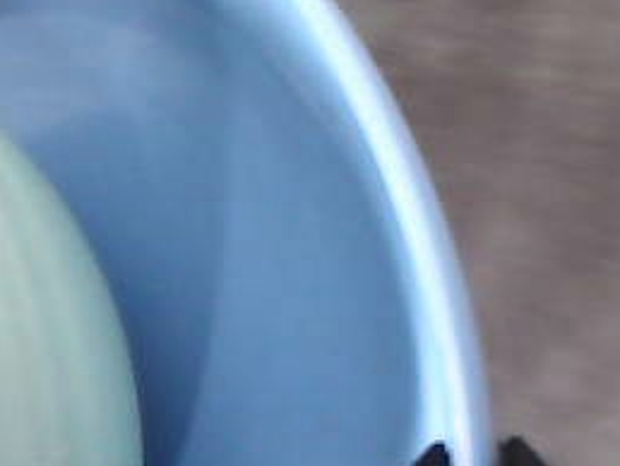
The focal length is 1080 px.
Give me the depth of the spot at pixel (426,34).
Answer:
Roughly 26.6cm.
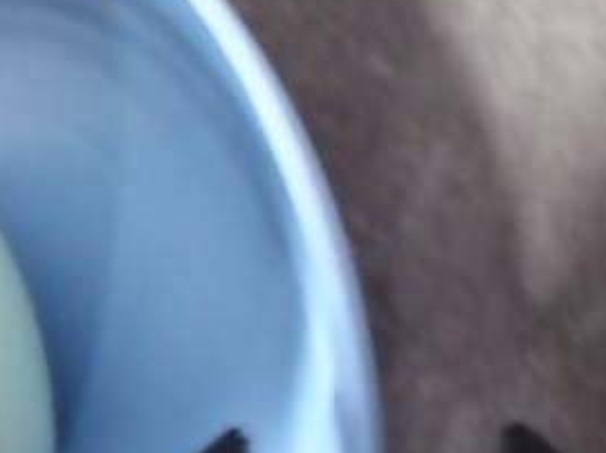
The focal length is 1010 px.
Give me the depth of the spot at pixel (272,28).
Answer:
Roughly 15.4cm.
